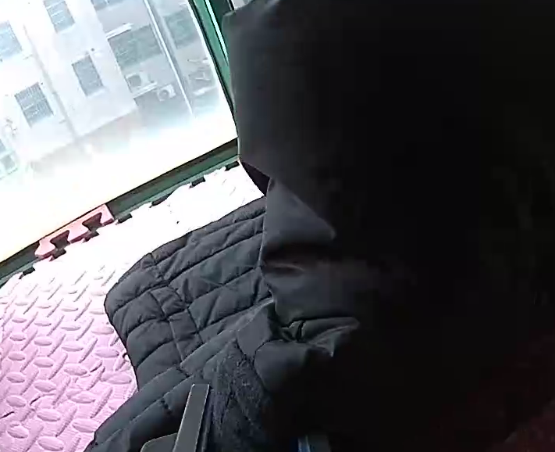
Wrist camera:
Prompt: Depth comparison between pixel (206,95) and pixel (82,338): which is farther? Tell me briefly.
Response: Comparing pixel (206,95) with pixel (82,338), the object at greater depth is pixel (206,95).

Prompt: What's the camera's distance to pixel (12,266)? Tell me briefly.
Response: The distance between the lens and pixel (12,266) is 25.6 in.

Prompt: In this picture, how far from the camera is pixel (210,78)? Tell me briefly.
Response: In camera coordinates, pixel (210,78) has a depth of 28.4 in.

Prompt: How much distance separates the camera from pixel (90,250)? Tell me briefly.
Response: The depth of pixel (90,250) is 23.6 in.

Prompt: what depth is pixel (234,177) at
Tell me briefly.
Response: In camera coordinates, pixel (234,177) has a depth of 24.9 in.

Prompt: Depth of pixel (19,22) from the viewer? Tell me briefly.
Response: The camera is separated from pixel (19,22) by 22.1 in.

